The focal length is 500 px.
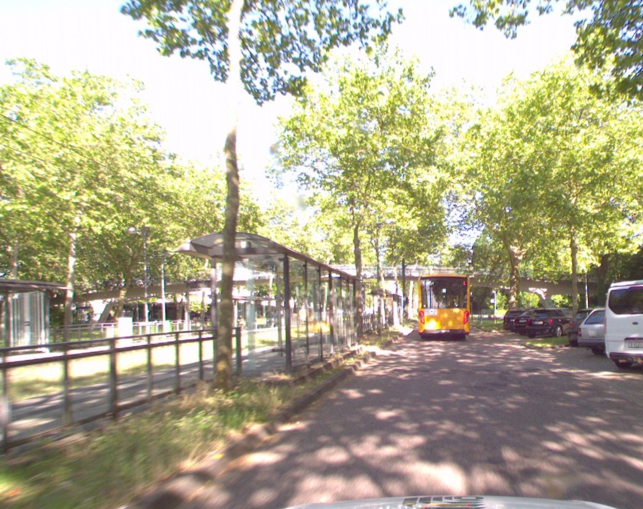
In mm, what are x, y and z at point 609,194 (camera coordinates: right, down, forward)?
(12310, -2674, 19492)

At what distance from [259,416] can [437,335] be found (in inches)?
728

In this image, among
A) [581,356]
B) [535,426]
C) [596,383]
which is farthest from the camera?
[581,356]

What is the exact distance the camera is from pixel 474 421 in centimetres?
630

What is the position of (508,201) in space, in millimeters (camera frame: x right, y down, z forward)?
(7754, -2233, 19768)

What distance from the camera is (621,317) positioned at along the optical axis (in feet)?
32.2

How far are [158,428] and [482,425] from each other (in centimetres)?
386

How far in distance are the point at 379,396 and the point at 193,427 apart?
3.93 metres

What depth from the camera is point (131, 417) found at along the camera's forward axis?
5999 mm

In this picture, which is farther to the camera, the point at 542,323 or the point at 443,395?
the point at 542,323

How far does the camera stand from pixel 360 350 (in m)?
16.9

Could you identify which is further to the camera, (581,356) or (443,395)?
(581,356)

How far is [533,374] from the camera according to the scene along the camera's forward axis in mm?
10495

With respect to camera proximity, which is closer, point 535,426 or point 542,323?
point 535,426

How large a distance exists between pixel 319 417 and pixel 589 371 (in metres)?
7.10

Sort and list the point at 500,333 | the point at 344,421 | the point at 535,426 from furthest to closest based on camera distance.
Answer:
the point at 500,333 > the point at 344,421 > the point at 535,426

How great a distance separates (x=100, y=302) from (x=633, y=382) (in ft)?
197

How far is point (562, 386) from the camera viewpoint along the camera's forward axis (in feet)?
29.0

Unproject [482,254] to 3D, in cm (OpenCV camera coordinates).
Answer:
(1494, -9, 4408)

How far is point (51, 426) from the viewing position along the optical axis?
613cm

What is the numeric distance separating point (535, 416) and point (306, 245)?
135ft

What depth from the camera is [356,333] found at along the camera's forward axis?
1765 centimetres

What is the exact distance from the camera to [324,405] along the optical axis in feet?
26.4
